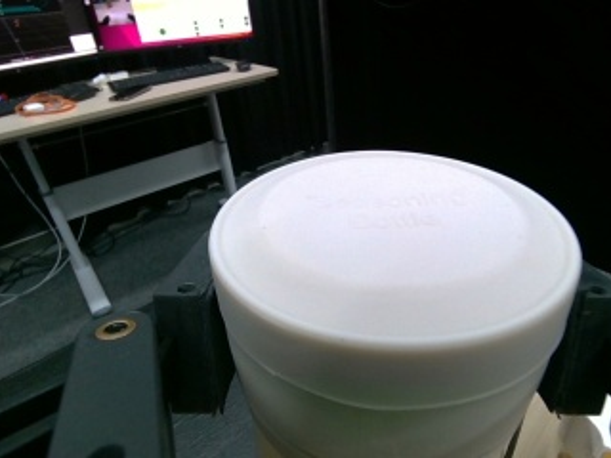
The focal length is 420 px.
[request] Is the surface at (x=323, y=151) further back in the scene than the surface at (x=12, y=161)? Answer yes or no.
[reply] Yes.
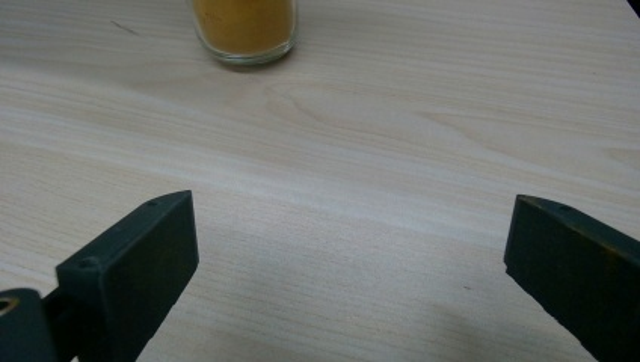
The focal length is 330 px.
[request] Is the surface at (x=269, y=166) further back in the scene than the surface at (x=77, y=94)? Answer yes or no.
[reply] No.
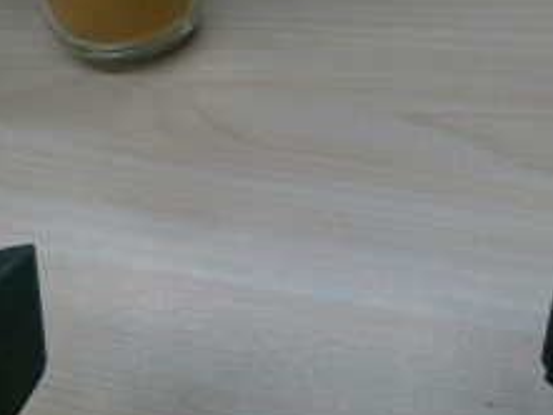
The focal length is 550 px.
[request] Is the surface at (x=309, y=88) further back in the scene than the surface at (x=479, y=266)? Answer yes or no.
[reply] Yes.
